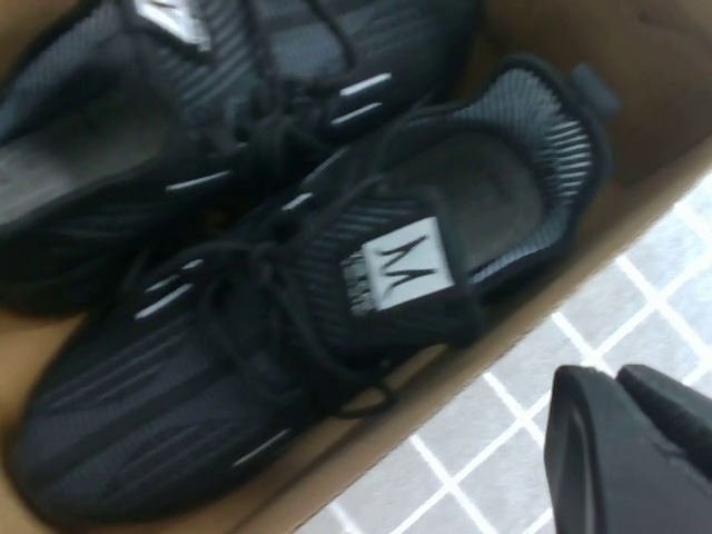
Q1. What's nearer the camera in this picture, the surface at x=373, y=129 or the surface at x=546, y=269?
A1. the surface at x=546, y=269

Q2. Give me the range from the camera to the surface at x=587, y=115.
A2. 26.0 centimetres

Q3. How far is the surface at x=149, y=181 from me, looking through this camera?
A3. 25.3 centimetres

Q4. Which one is closer up, the surface at x=211, y=248 or the surface at x=465, y=287?
A4. the surface at x=465, y=287

